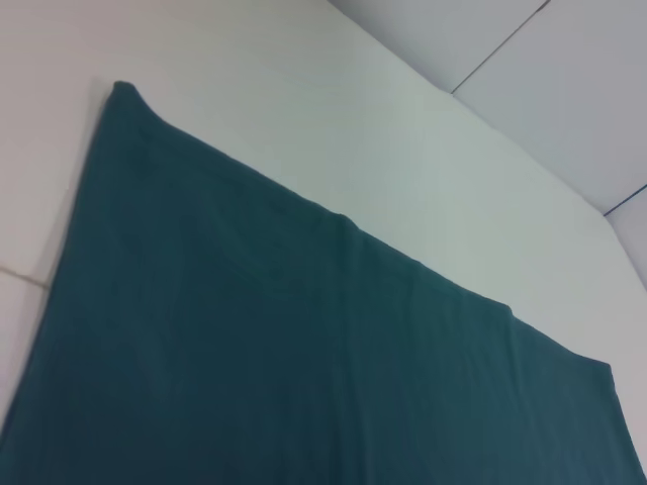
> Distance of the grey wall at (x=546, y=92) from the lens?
34.2in
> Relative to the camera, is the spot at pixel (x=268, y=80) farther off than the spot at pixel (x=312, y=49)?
no
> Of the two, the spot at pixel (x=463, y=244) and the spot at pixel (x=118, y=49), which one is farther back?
the spot at pixel (x=463, y=244)
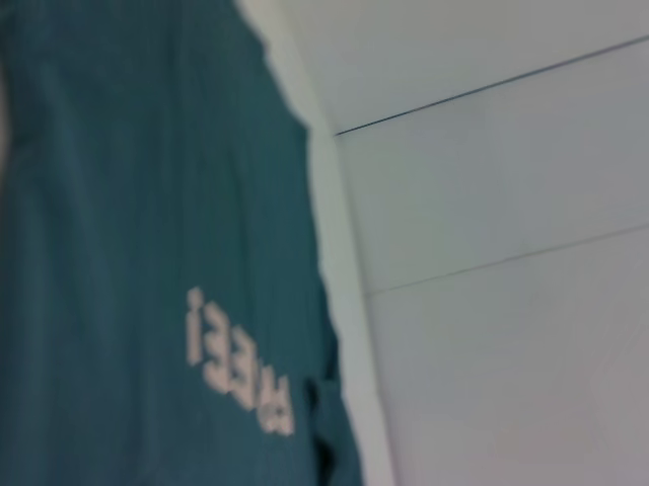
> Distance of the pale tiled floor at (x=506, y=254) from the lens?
41.0in
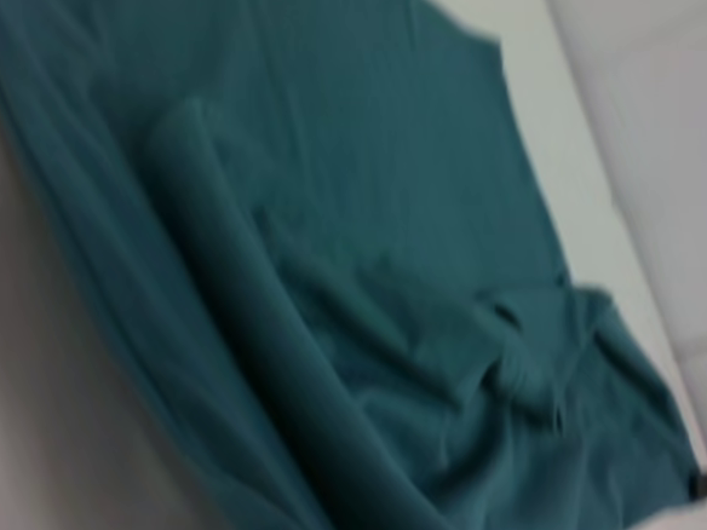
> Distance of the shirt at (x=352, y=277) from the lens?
14.3in
